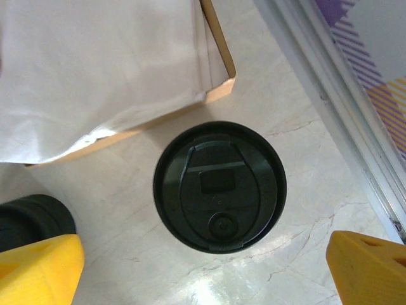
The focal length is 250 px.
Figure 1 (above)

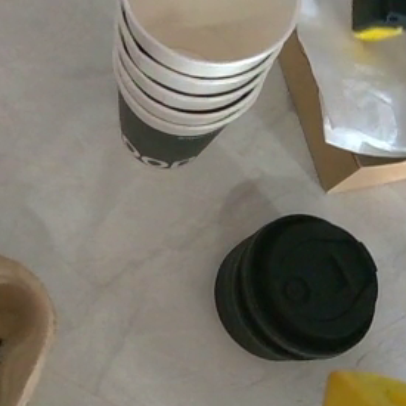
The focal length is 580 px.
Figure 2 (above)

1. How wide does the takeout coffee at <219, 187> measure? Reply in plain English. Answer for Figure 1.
Side to side, the width of the takeout coffee at <219, 187> is about 8.4 cm.
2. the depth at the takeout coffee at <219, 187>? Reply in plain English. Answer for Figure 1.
The distance between the lens and the takeout coffee at <219, 187> is 15.4 cm.
